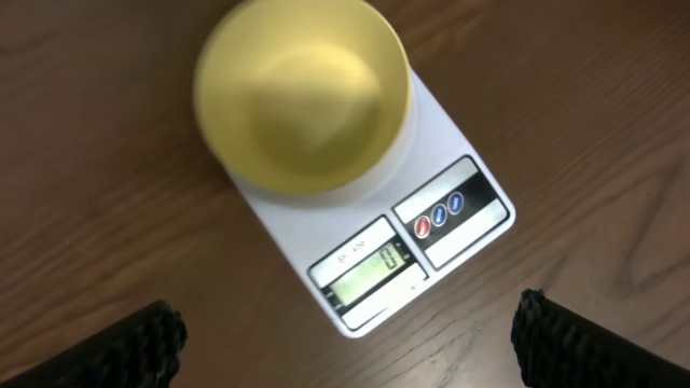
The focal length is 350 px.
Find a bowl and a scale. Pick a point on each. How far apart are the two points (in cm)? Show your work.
Bowl: at (302, 92), depth ≈ 23.3 cm
Scale: at (437, 140), depth ≈ 25.0 cm
Gap in the image plane ≈ 9.8 cm
Depth gap = 25.0 - 23.3 = 1.7 cm
Distance = √(gap in the image plane² + depth gap²) = √(9.8² + 1.7²) = 9.9 cm
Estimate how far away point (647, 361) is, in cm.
6.0
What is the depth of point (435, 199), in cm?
24.7
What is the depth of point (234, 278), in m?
0.27
